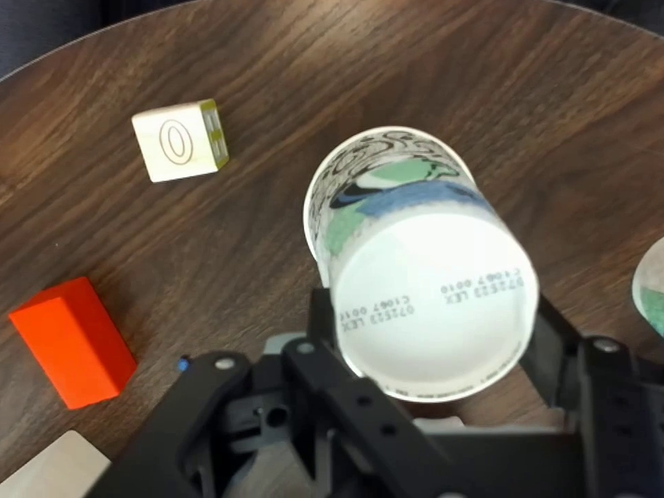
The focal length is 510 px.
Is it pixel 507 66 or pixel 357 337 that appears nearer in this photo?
pixel 357 337

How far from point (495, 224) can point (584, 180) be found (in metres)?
0.141

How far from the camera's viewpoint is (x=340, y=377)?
0.342ft

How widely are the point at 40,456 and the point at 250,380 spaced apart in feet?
0.826

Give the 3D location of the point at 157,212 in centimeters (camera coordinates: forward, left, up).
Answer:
(25.9, 8.9, 1.9)

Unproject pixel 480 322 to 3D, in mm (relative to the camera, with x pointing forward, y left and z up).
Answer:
(152, -45, -22)

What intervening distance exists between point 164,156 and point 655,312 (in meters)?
0.248

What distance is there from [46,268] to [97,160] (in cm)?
6.7

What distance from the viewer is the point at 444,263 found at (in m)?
0.147

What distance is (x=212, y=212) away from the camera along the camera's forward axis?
25.9 centimetres

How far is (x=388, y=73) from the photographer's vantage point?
23.9cm

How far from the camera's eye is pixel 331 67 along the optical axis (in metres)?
0.237

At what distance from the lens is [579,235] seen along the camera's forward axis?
0.266m

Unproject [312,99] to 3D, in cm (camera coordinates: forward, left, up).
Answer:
(24.2, 0.9, 7.1)

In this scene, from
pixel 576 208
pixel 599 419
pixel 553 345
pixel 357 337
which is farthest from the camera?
pixel 576 208

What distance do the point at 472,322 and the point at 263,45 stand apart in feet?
0.524

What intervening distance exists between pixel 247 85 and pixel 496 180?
0.430ft

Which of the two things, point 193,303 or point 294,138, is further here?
point 193,303

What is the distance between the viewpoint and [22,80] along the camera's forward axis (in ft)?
0.782

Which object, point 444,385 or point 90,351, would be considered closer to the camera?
point 444,385

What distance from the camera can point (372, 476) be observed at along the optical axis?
8.2 centimetres

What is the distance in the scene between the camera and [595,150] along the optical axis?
25.1 cm

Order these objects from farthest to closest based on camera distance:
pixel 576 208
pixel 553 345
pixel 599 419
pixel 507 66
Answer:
pixel 576 208 → pixel 507 66 → pixel 553 345 → pixel 599 419
